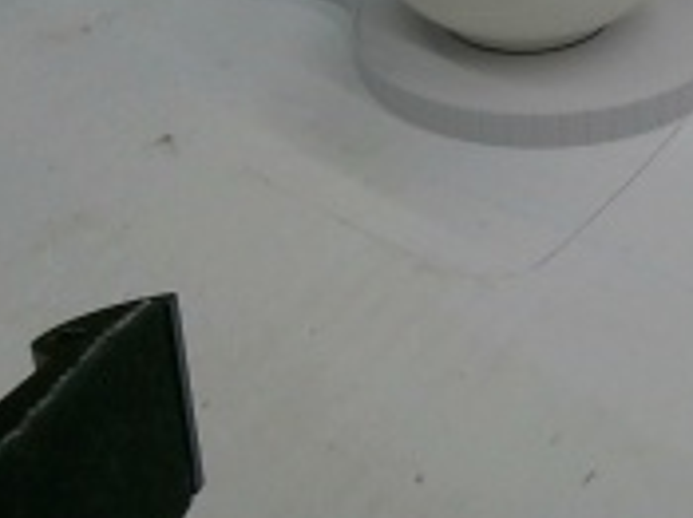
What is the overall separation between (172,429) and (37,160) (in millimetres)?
296

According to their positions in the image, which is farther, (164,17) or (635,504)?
(164,17)

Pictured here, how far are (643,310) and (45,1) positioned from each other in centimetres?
35.6

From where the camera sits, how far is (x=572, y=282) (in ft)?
0.869

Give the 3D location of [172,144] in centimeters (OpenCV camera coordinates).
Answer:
(-6.6, -4.5, 36.0)

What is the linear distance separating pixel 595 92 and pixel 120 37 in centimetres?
23.2

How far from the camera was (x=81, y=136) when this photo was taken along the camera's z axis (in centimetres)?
37.3

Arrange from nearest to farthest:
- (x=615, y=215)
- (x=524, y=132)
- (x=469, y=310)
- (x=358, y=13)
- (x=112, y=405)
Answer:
(x=112, y=405) < (x=469, y=310) < (x=615, y=215) < (x=524, y=132) < (x=358, y=13)

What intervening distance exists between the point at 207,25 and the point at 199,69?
3.9cm

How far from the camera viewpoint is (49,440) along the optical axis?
7.2 cm

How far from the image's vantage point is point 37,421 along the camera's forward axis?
0.071 m

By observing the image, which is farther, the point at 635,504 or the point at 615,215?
the point at 615,215

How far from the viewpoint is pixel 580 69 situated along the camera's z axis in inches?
12.93

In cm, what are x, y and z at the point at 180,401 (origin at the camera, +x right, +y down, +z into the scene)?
(-1.7, 1.5, 9.5)

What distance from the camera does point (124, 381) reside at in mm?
84

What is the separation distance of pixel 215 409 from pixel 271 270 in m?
0.057

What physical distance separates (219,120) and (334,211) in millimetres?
82

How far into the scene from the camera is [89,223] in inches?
12.95

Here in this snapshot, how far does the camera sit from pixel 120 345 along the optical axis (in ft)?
0.274

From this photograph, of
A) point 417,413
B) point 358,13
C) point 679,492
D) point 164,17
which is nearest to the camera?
point 679,492

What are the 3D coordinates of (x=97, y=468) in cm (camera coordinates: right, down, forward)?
(-2.1, 1.8, 7.8)

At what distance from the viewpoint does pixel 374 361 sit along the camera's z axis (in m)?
0.256

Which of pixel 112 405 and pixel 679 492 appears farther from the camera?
pixel 679 492
